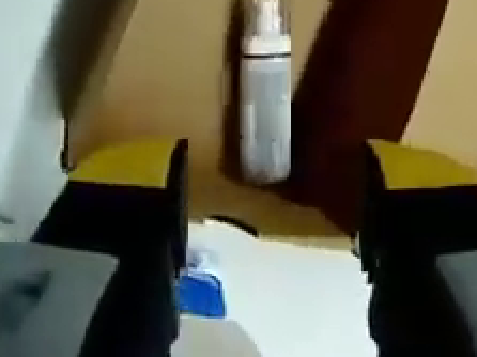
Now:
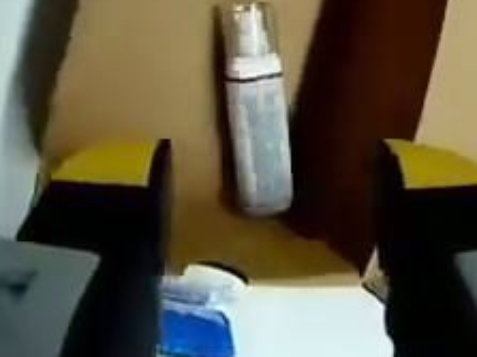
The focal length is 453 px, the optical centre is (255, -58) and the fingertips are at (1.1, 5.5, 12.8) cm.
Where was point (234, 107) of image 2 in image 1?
[245, 82]
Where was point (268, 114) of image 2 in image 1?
[275, 91]
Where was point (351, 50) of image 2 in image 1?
[353, 44]
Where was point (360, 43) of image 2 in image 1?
[362, 39]
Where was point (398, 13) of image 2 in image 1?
[400, 16]
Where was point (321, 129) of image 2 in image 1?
[321, 111]
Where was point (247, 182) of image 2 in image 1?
[248, 151]
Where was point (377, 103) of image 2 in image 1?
[373, 95]
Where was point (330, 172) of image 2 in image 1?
[327, 149]
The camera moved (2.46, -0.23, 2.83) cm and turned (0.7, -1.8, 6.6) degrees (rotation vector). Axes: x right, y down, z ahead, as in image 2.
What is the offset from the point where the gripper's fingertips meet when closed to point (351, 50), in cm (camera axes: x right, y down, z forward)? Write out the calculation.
Same point in image 1: (353, 44)
Lens distortion: small
Corrected for the turn = (353, 44) rotated by (-0.7, 1.8, -6.6) degrees = (380, 38)
Shift in x = 380 - 351 = 29 px
Pixels from centre = 380 - 255 = 125 px
Depth = (focal length × move right - pixels from centre × move ahead) / shift = (453 × 2.46 - 125 × 2.83) / 29 = (1114.38 - 353.75) / 29 = 760.63 / 29 = 26.2 cm
Right of the camera ≈ 5.7 cm
Down from the camera ≈ 6.5 cm
Offset = (right, down, depth) - fingertips = (5.7, 6.5, 26.2) - (1.1, 5.5, 12.8) = (4.6, 1.0, 13.4) cm
Is that point where the fingertips would close? no
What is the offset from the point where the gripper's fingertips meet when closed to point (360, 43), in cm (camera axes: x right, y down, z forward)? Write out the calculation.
Same point in image 1: (362, 39)
Lens distortion: small
Corrected for the turn = (362, 39) rotated by (-0.7, 1.8, -6.6) degrees = (388, 32)
Shift in x = 388 - 360 = 28 px
Pixels from centre = 388 - 255 = 133 px
Depth = (focal length × move right - pixels from centre × move ahead) / shift = (453 × 2.46 - 133 × 2.83) / 28 = (1114.38 - 376.39) / 28 = 737.99 / 28 = 26.4 cm
Right of the camera ≈ 6.3 cm
Down from the camera ≈ 6.1 cm
Offset = (right, down, depth) - fingertips = (6.3, 6.1, 26.4) - (1.1, 5.5, 12.8) = (5.2, 0.6, 13.6) cm
Is that point where the fingertips would close? no
